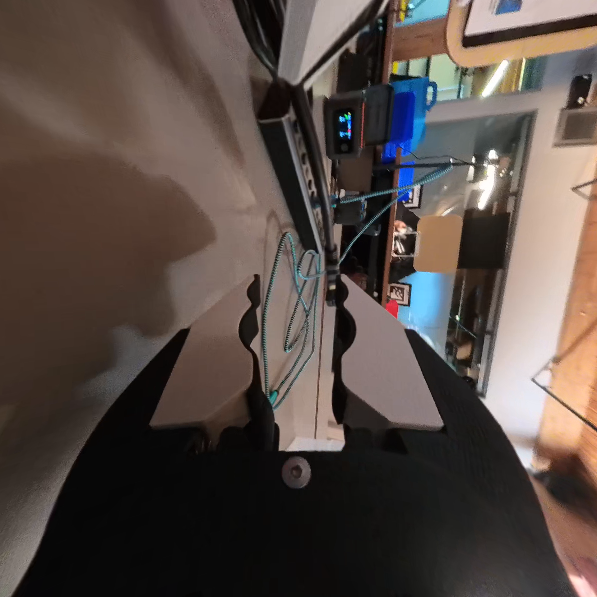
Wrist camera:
How far into the scene is the hub at (290, 174), counting from the camera? Measure in meters. Number only.
0.211
distance camera the lit screen at (344, 129)
Measure in meters. Number only.
0.351
How much further from the lens than pixel (209, 354) is pixel (586, 340)? Measure in meters. Number only.
2.946
how much behind pixel (30, 285) is pixel (588, 457)
Measure in meters. Number only.
2.981
Is pixel (299, 164) less than 0.32 m away from where the picture was taken? Yes or no?
yes
I want the one farther from the camera, pixel (462, 65) or pixel (491, 76).
pixel (491, 76)
